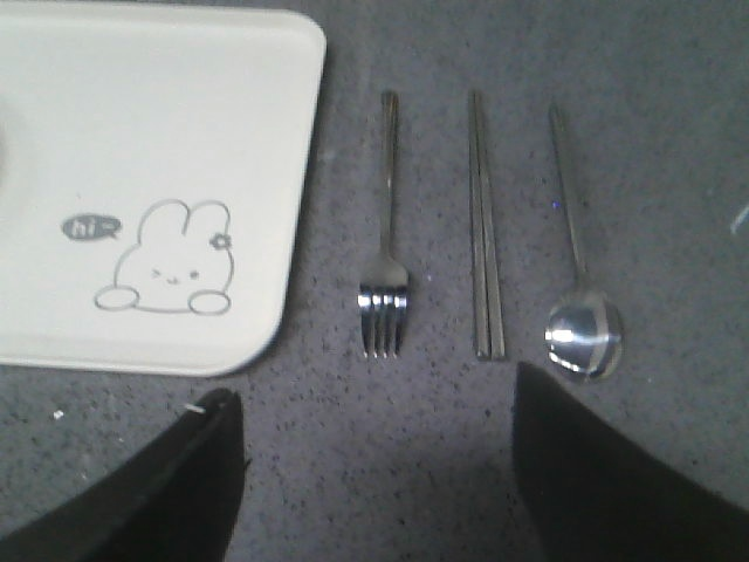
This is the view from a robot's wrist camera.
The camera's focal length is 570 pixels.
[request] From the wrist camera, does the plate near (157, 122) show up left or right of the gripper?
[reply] left
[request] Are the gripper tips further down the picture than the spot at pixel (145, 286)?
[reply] yes
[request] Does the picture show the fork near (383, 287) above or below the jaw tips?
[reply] above
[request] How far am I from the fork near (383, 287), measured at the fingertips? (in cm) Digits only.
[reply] 18.0
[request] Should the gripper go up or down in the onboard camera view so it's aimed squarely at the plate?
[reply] up
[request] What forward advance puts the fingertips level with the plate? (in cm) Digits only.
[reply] 26.4
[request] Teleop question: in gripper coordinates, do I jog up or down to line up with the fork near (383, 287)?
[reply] down
